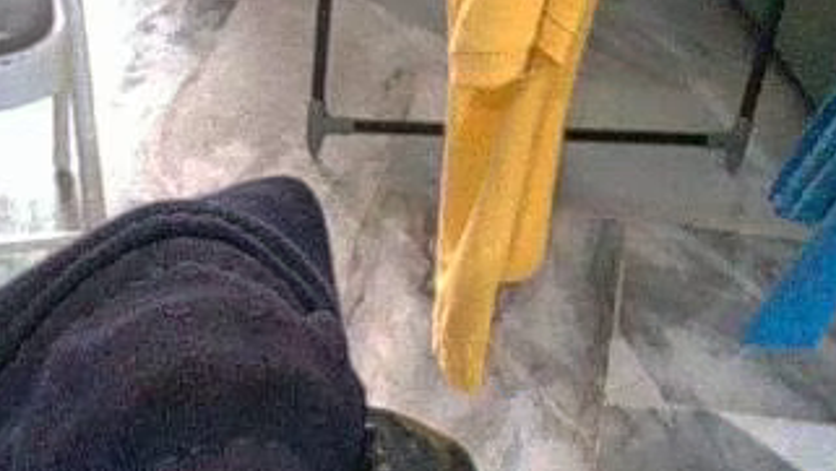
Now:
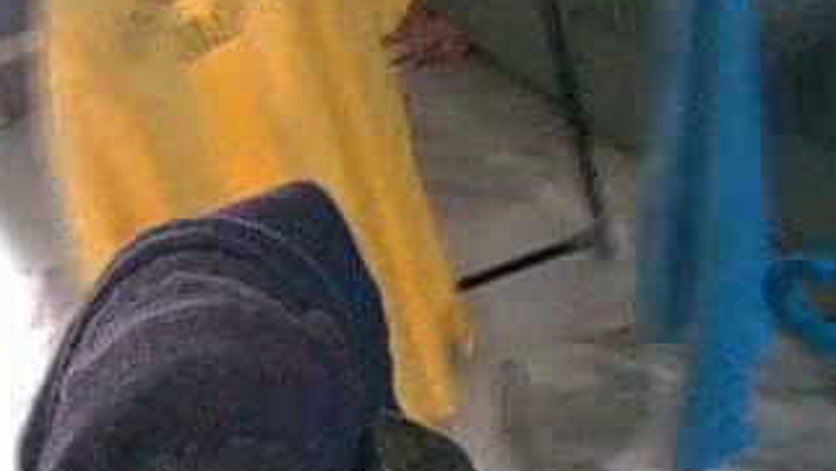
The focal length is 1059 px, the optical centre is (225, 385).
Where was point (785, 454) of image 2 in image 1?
[829, 389]
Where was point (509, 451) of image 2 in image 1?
[587, 293]
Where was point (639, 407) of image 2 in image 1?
[715, 302]
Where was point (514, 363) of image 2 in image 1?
[615, 222]
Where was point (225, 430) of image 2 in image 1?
on the gripper
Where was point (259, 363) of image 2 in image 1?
on the gripper
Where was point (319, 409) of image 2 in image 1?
on the gripper
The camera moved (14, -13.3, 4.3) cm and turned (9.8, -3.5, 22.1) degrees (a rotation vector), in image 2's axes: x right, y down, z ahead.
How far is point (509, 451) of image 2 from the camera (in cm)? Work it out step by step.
In image 1: (587, 293)
Lens distortion: small
Without the rotation = (587, 293) rotated by (-9.8, 3.5, -22.1) degrees = (627, 327)
Shift in y = 327 - 451 = -124 px
Pixels from centre = 327 - 385 = -58 px
Depth = (focal length × move down - pixels from centre × move ahead) / shift = (1059 × (-13.3) - (-58) × 4.3) / (-124) = (-14084.7 - (-249.4)) / (-124) = -13835.3 / (-124) = 111.6 cm
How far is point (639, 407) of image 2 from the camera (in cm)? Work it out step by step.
In image 1: (715, 302)
Lens distortion: small
Without the rotation = (715, 302) rotated by (-9.8, 3.5, -22.1) degrees = (752, 285)
Shift in y = 285 - 407 = -122 px
Pixels from centre = 285 - 385 = -100 px
Depth = (focal length × move down - pixels from centre × move ahead) / shift = (1059 × (-13.3) - (-100) × 4.3) / (-122) = (-14084.7 - (-430)) / (-122) = -13654.7 / (-122) = 111.9 cm
